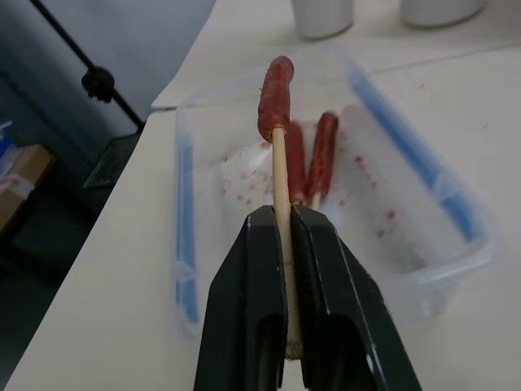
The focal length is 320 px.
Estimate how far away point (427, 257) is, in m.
0.187
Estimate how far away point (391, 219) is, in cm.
21.4
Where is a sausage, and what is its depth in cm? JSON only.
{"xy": [273, 88], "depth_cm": 15.0}
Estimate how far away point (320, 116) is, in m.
0.315
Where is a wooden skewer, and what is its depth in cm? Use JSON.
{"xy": [280, 182], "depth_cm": 10.5}
